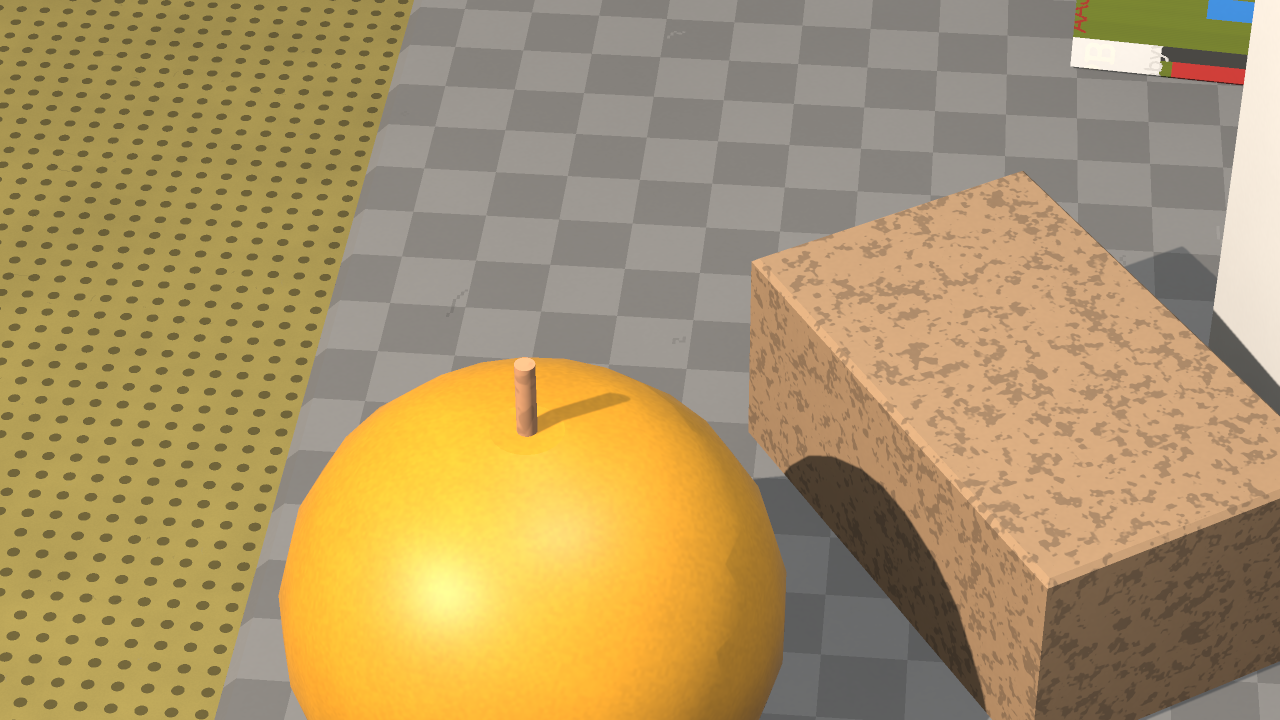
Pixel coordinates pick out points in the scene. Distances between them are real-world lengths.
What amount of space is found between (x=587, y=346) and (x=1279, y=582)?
0.116 m

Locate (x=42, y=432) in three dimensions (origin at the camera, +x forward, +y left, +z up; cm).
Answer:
(150.3, 27.8, -3.4)

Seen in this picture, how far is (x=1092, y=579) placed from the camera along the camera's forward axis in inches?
15.83

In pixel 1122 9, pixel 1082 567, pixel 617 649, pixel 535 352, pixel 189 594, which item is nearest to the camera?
pixel 617 649

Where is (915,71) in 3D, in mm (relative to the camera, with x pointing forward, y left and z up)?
(542, -46, 48)

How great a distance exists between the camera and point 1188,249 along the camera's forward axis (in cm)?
50.4

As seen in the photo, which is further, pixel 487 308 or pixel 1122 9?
pixel 1122 9

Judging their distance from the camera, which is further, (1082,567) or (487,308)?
(487,308)

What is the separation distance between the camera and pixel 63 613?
1410mm

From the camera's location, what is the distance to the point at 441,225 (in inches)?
20.08

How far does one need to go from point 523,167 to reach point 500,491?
6.01 inches

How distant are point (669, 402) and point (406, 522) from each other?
0.039 metres

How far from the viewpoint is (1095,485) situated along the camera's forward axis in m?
0.412

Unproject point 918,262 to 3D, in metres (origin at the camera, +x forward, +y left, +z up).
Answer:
(0.448, -0.039, 0.014)

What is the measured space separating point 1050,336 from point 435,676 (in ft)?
0.356

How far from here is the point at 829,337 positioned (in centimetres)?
43.6

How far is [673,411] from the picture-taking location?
1.292 feet

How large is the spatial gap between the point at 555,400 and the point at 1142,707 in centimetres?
9.3

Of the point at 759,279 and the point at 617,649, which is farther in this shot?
the point at 759,279

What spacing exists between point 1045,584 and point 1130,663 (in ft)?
0.081

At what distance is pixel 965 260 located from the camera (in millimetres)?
448

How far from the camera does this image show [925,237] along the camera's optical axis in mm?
452

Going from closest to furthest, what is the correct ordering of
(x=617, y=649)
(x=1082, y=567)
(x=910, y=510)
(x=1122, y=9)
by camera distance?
(x=617, y=649), (x=1082, y=567), (x=910, y=510), (x=1122, y=9)
